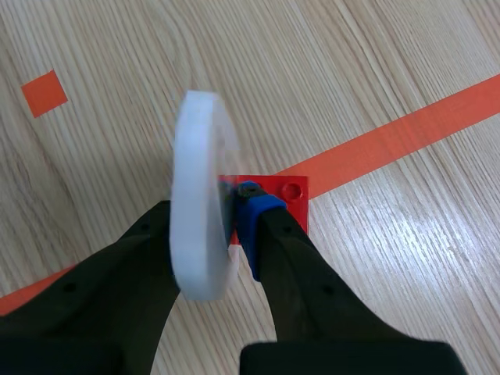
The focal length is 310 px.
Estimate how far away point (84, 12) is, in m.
0.174
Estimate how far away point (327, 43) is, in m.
0.174
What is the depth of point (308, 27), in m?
0.175
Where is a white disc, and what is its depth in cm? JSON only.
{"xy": [205, 148], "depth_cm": 8.0}
